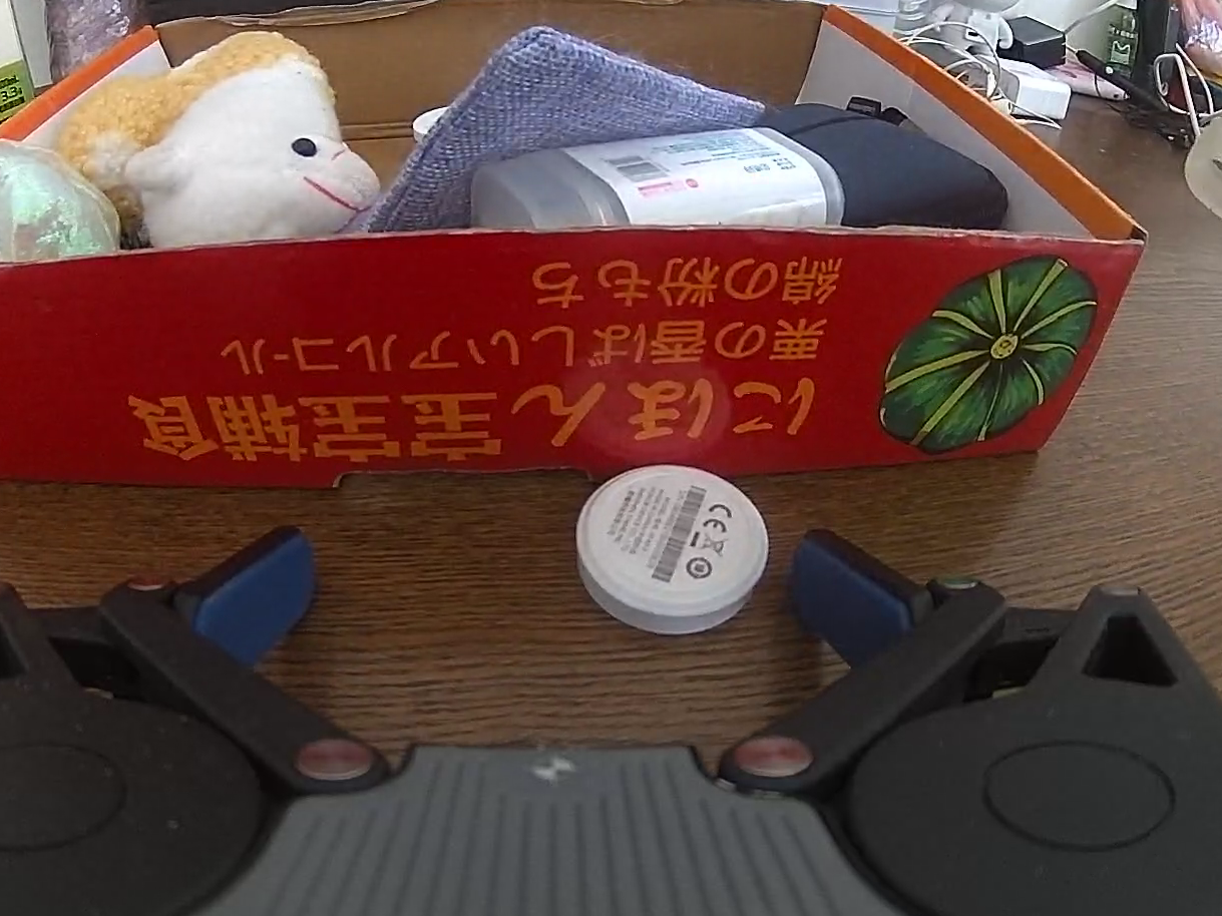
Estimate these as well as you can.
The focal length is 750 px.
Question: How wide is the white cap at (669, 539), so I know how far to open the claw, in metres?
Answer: 0.04m

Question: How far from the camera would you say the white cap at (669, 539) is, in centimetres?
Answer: 15cm

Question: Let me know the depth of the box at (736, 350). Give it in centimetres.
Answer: 15cm

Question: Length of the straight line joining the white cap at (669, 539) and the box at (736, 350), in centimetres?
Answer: 4cm

